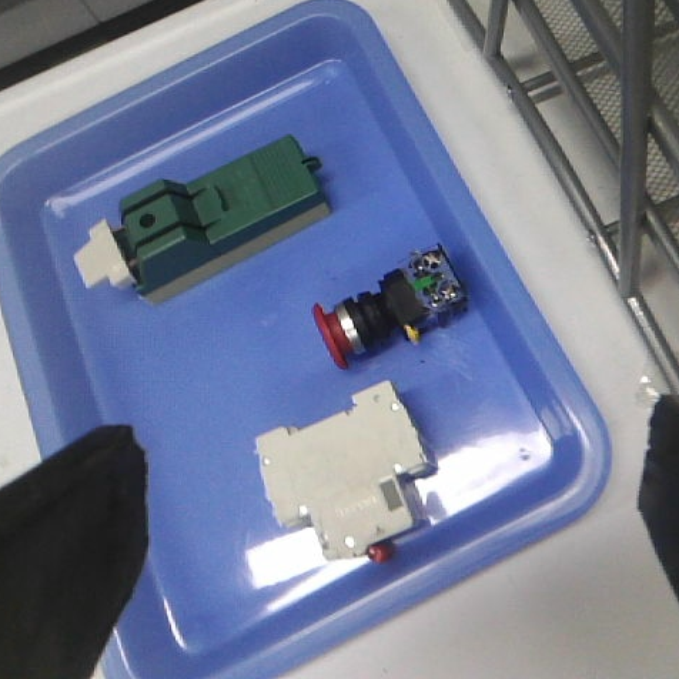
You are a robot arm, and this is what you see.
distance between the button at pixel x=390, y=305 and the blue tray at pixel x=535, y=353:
7.6 centimeters
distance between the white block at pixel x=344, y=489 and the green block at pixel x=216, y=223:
16.2 centimeters
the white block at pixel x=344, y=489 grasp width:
7.6 centimeters
